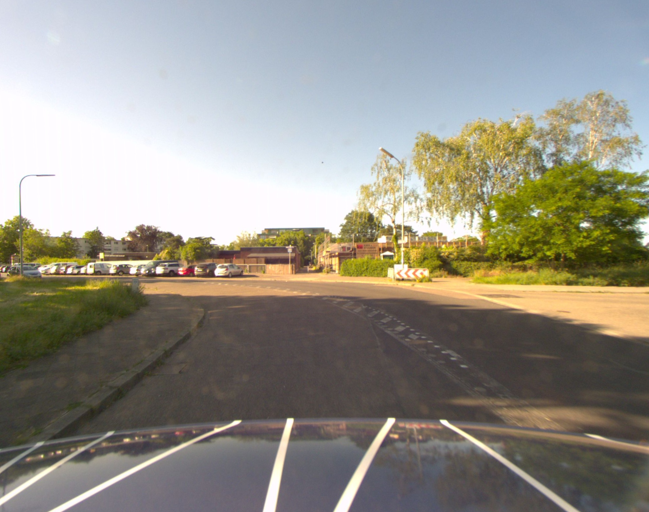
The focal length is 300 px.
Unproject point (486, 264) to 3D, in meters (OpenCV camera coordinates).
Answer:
(12.12, 0.70, 24.46)

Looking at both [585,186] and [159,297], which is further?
[585,186]

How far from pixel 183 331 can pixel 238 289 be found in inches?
434

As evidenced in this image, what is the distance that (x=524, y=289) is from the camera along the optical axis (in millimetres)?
15624

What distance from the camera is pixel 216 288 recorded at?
17.9 m

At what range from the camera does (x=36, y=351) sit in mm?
4366

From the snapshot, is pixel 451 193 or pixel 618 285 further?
pixel 451 193

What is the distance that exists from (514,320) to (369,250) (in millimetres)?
25598

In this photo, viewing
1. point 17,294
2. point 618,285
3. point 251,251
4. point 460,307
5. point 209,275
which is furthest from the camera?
point 251,251

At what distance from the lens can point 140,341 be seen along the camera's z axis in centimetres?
579

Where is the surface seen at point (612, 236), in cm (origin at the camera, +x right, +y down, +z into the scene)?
(1336, -85, 1582)

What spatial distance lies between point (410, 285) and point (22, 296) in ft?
63.9

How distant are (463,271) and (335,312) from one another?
1846cm

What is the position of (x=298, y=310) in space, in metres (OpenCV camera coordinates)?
(-0.95, 1.90, 10.16)

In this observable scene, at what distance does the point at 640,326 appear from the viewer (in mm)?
8015

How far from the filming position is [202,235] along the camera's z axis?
1878 inches

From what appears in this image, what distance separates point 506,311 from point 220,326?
8.72 meters

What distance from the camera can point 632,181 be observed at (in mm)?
16356

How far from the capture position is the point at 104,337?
594cm

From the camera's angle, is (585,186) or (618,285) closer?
(618,285)

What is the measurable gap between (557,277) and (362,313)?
44.5 ft

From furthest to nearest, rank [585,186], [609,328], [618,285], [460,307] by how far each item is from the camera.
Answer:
[585,186] > [618,285] > [460,307] > [609,328]

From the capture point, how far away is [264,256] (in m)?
37.5
